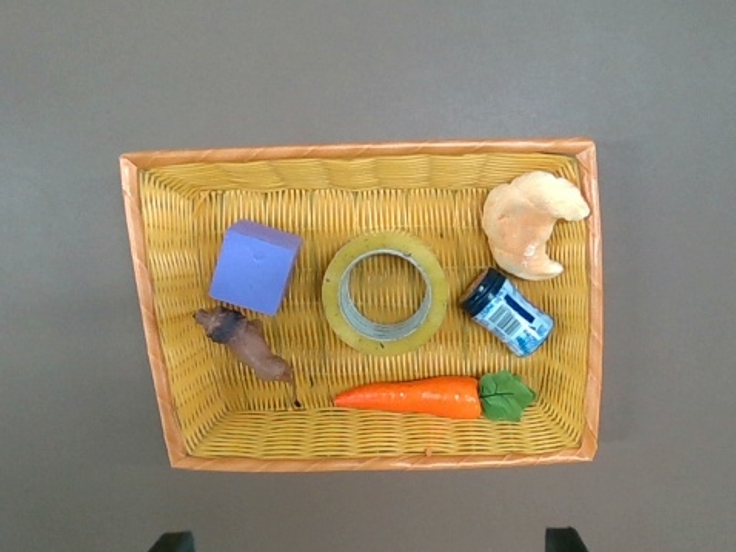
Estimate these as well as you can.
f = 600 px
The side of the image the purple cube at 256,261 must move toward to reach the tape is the right.
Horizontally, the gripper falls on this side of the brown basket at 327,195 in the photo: right
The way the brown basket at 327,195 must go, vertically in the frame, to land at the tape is down.
